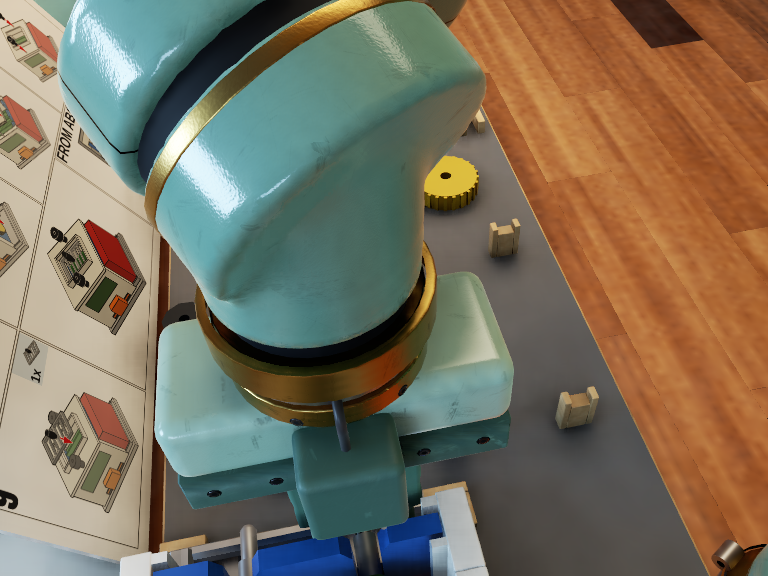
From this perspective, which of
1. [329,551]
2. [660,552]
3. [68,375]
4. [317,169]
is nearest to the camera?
[317,169]

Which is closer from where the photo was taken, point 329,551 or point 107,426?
point 329,551

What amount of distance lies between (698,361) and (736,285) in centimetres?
21.4

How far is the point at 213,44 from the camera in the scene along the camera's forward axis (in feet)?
0.417

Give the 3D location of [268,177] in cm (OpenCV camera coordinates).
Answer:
(-2.0, -1.9, 12.2)

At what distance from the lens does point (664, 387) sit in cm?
123.2

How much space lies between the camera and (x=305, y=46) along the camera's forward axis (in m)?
0.122

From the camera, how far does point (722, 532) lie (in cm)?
106.1

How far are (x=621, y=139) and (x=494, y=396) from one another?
161.1cm

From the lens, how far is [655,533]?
358mm

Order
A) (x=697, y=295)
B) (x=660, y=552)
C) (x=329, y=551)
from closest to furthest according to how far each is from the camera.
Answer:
(x=329, y=551) → (x=660, y=552) → (x=697, y=295)

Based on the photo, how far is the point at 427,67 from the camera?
0.420ft

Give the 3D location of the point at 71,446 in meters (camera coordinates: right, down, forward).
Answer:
(-0.163, 0.083, 0.368)

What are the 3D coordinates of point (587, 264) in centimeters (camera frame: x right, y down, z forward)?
(41.4, -4.8, 143.3)

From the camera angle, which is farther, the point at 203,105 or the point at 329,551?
the point at 329,551

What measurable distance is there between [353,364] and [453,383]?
45 mm

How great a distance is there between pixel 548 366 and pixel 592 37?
1810 millimetres

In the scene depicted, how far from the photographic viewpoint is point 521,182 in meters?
1.611

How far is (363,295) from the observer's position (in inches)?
6.63

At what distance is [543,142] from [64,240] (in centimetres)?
142.5

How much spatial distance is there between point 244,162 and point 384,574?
0.751 feet

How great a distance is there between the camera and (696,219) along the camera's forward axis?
4.912ft

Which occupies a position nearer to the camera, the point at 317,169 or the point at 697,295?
the point at 317,169
